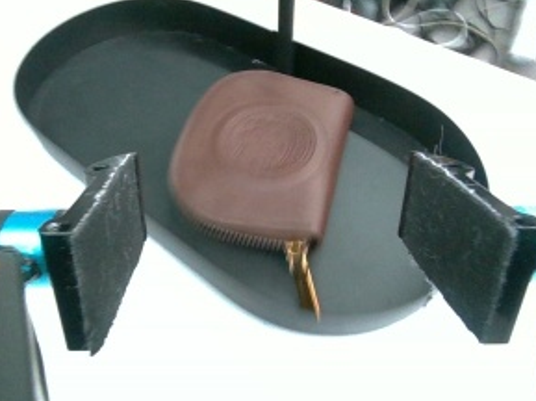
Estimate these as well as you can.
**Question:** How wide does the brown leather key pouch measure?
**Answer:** 8.6 centimeters

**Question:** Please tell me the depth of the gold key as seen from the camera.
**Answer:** 18.7 centimeters

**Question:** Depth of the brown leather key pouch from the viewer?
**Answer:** 20.3 centimeters

